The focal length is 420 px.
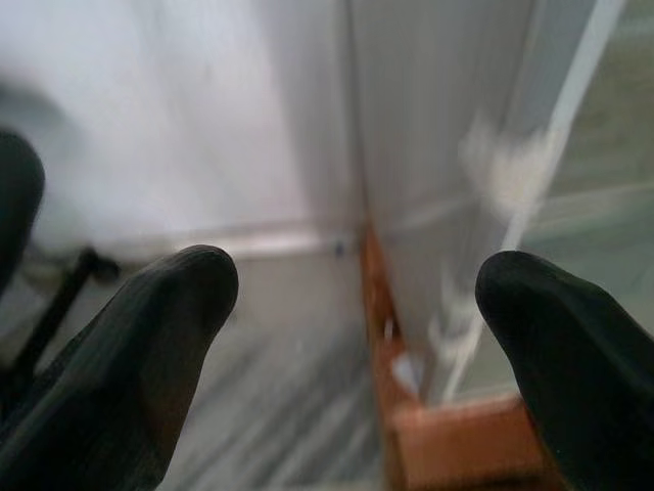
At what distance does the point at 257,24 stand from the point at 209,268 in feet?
1.806

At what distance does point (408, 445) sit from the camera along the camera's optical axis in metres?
0.630

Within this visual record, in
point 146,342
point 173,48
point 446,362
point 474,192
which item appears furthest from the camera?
point 173,48

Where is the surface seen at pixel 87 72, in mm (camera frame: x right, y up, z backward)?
(-343, 243, -584)

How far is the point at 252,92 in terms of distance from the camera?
631mm

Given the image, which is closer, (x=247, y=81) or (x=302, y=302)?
(x=247, y=81)

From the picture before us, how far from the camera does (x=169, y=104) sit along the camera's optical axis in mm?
636

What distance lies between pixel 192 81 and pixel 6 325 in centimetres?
69.2

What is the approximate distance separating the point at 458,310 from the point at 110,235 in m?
0.816

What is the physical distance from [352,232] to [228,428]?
0.453 metres

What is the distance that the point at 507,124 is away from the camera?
14.9 centimetres

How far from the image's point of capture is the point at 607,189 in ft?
1.099

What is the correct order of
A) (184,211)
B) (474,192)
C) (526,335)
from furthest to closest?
(184,211)
(474,192)
(526,335)

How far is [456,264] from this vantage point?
9.85 inches

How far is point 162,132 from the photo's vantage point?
67.8 centimetres

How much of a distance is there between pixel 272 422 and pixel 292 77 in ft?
1.902

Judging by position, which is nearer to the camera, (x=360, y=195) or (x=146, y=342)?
(x=146, y=342)

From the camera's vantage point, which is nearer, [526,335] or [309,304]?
[526,335]

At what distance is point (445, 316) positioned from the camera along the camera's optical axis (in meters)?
0.311

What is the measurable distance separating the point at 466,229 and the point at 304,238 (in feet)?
2.303

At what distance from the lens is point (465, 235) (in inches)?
8.72

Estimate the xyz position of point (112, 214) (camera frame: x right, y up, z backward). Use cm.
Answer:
(-43.3, 6.0, -82.5)

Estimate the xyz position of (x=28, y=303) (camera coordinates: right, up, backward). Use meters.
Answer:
(-0.660, -0.128, -0.903)
